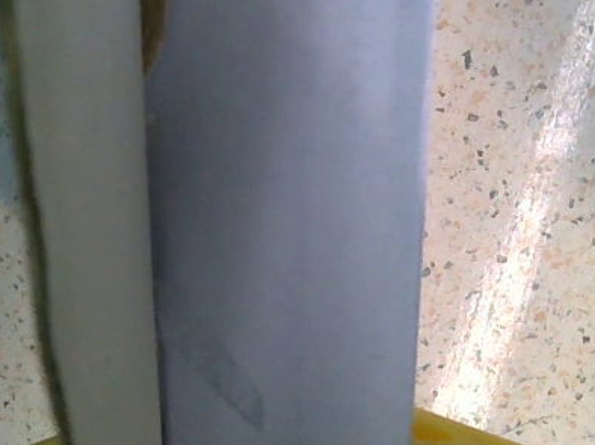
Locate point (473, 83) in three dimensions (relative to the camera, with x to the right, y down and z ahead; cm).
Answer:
(5.5, -4.3, 18.5)

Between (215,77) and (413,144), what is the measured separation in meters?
0.020

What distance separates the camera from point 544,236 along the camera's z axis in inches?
7.60

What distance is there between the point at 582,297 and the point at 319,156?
0.170 metres

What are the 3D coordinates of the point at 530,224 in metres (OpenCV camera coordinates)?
(0.075, 0.000, 0.192)

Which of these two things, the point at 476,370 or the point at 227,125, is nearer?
the point at 227,125

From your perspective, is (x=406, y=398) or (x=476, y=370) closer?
(x=406, y=398)

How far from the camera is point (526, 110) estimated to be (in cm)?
18.7

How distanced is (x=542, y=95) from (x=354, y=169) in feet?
0.497

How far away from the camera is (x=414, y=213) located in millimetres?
58

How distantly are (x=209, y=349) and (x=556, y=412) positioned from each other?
180 mm

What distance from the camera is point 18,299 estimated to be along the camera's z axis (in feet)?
0.634

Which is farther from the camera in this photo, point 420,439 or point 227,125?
point 420,439

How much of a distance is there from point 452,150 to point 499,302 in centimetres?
5.3

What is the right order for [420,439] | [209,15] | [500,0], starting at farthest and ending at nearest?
[500,0] > [420,439] > [209,15]

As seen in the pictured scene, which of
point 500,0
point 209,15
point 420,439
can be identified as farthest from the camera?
point 500,0

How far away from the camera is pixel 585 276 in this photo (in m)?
0.196

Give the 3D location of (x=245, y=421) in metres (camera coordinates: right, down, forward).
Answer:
(-0.005, 0.021, 0.061)

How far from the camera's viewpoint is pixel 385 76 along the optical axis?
55 millimetres

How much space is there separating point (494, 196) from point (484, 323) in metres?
0.042

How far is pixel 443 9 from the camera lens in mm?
182

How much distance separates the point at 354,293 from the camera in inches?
2.34

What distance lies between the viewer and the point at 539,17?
182mm
